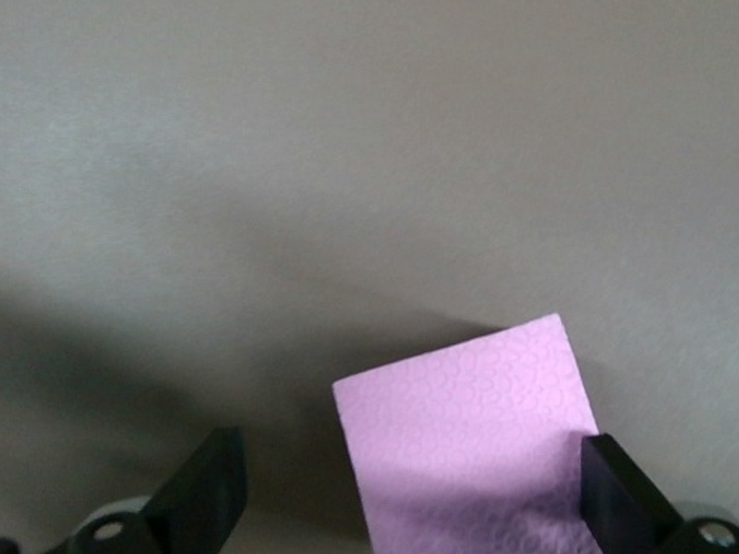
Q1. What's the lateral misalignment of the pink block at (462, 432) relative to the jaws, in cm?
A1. 1.3 centimeters right

